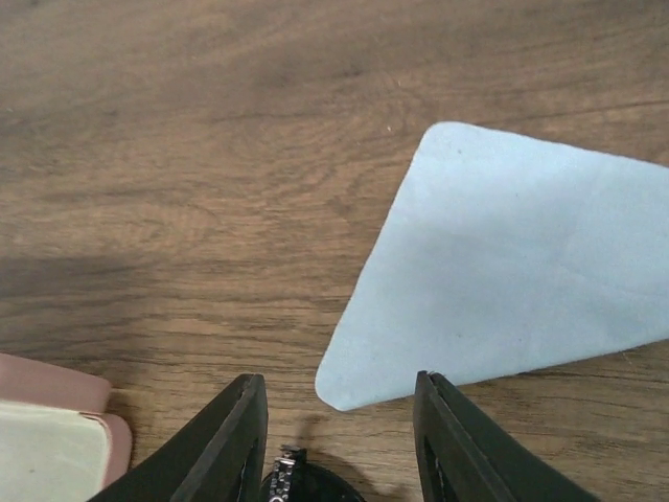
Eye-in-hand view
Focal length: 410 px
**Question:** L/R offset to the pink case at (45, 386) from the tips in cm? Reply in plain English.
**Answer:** I'd say 10.8 centimetres left.

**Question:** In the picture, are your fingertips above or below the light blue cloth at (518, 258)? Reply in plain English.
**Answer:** The fingertips appear below the light blue cloth at (518, 258) in the picture.

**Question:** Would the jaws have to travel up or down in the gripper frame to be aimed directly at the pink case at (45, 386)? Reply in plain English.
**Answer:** Move down.

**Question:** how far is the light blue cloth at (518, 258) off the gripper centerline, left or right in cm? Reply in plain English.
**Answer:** Looks like 7.2 centimetres right.

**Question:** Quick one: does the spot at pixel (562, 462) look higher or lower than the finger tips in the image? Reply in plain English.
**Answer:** The spot at pixel (562, 462) is lower in the image.

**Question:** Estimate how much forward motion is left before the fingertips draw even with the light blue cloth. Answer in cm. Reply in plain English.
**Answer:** 7.6 centimetres in the pointing direction.

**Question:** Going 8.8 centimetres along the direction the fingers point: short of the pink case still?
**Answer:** No.

